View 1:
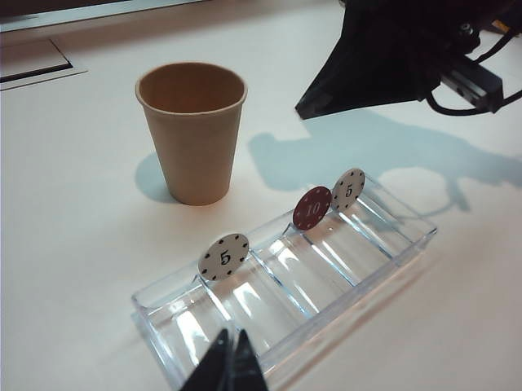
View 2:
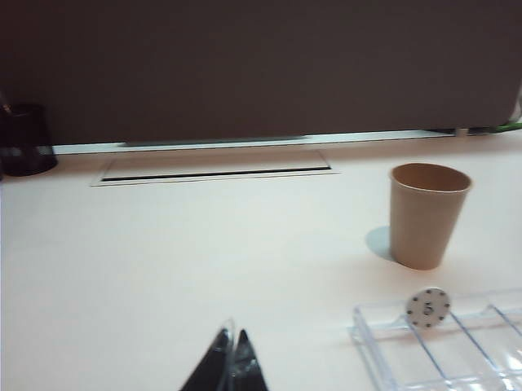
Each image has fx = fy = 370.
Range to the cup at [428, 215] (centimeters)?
33.7 centimeters
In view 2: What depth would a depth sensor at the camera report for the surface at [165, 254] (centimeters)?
39.9 centimeters
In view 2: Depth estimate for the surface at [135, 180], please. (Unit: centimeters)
57.4 centimeters
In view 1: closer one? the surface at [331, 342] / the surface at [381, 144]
the surface at [331, 342]
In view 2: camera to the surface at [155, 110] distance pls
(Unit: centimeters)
65.1 centimeters
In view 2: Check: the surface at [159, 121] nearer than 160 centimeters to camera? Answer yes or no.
yes
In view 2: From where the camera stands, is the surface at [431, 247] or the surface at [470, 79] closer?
the surface at [431, 247]
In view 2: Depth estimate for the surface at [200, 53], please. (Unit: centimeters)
61.4 centimeters
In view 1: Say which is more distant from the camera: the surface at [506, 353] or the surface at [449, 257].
the surface at [449, 257]
